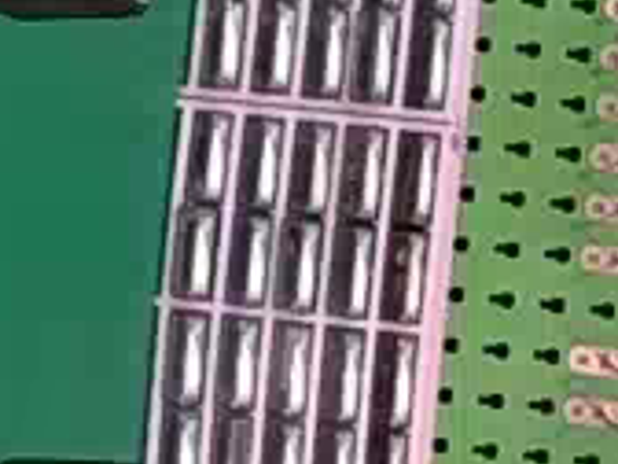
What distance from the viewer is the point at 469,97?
75.0 cm

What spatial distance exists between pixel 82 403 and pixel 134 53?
0.812 ft

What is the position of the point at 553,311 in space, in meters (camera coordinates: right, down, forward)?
(0.242, 0.079, 0.761)

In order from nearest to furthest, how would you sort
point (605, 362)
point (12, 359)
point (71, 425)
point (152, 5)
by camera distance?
point (12, 359) → point (71, 425) → point (152, 5) → point (605, 362)

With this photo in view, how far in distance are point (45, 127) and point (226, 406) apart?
26.5 centimetres

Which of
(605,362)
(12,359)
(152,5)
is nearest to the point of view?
(12,359)

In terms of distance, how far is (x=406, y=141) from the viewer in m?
0.637

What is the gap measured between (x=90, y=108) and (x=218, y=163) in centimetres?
13.1

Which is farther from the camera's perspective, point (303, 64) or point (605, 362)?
point (605, 362)

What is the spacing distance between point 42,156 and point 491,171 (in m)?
0.412

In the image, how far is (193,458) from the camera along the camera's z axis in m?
0.674

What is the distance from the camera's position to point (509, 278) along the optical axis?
760 millimetres

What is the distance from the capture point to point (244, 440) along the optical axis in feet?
2.180

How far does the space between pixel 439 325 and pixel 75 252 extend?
0.316 meters

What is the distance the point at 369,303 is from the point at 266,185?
126 mm

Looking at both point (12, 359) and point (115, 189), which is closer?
point (12, 359)

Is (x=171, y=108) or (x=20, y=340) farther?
(x=171, y=108)

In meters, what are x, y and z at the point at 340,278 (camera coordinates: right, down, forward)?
(0.027, 0.037, 0.645)

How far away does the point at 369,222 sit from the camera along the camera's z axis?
0.641 metres

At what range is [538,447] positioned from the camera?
74.6cm

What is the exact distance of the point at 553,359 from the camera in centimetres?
76.0

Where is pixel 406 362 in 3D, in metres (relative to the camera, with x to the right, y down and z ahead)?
(0.078, 0.104, 0.630)

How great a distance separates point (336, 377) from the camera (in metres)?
0.649
